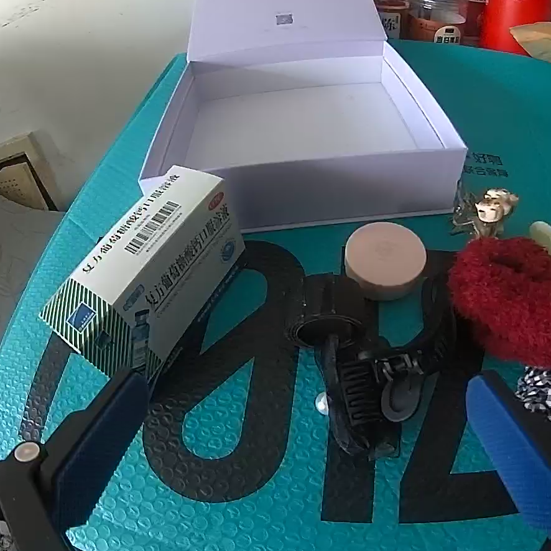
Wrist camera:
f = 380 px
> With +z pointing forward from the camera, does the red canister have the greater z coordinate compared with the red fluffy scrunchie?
yes
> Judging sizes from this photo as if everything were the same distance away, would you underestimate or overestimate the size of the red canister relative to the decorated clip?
underestimate
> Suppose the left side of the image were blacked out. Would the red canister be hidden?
no
